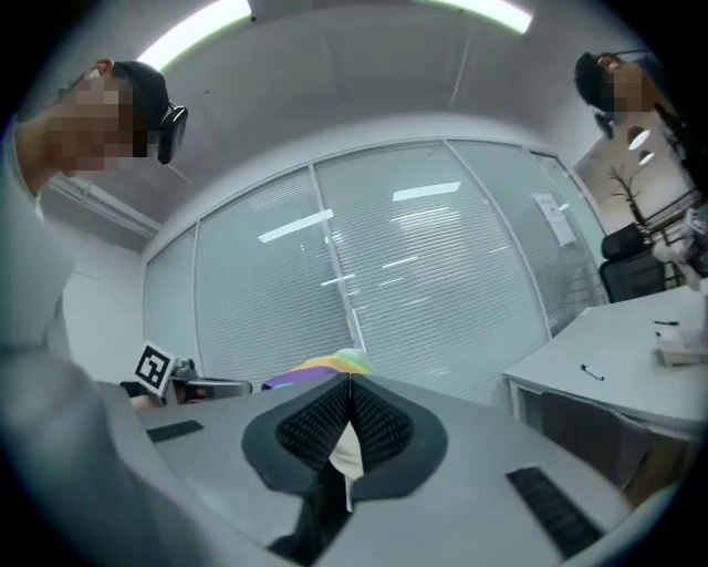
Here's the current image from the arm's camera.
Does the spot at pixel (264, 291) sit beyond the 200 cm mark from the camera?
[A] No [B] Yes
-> [A] No
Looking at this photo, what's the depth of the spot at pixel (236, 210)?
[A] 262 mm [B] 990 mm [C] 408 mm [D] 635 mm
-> [B] 990 mm
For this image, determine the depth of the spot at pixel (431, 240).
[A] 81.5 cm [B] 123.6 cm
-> [A] 81.5 cm
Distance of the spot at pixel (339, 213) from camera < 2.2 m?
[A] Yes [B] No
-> [A] Yes
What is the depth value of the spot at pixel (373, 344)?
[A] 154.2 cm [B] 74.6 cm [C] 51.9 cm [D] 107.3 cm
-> [B] 74.6 cm
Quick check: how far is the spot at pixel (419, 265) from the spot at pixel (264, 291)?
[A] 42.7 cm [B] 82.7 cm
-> [B] 82.7 cm
